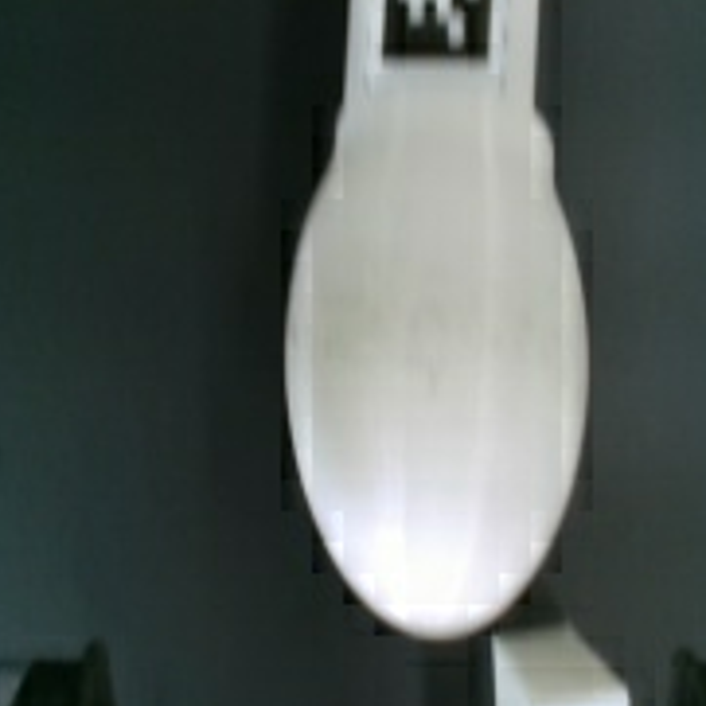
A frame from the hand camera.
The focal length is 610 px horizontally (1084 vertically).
Seen from the camera, the spot at pixel (267, 56) lies at a depth of 156 millimetres.
Looking through the camera, the spot at pixel (189, 548) is about 154 millimetres away.
In this photo, of the spot at pixel (142, 232) and the spot at pixel (372, 497), the more distant one is the spot at pixel (142, 232).
The distance between the lens and the spot at pixel (68, 29) is 153 millimetres.
The spot at pixel (142, 232) lies at a distance from the spot at pixel (185, 368) of about 22 millimetres.
